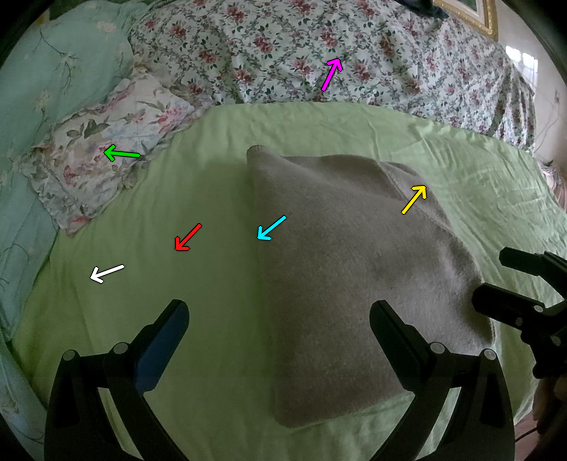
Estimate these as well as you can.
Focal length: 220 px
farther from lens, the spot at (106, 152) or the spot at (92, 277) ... the spot at (106, 152)
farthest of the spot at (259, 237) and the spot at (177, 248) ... the spot at (177, 248)
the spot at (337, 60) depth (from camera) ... 38.9 cm
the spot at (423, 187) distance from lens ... 24.4 cm
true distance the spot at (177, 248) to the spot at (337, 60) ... 53.2 cm
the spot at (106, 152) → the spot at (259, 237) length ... 36.5 cm
